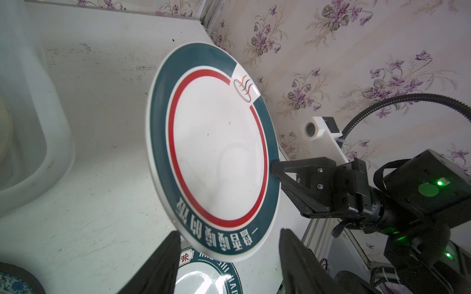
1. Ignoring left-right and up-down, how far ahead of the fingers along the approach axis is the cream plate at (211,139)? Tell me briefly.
About 0.078 m.
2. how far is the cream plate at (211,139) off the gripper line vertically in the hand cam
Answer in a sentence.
Jog 0.023 m up.
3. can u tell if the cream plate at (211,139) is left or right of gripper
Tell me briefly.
Left, that's it.
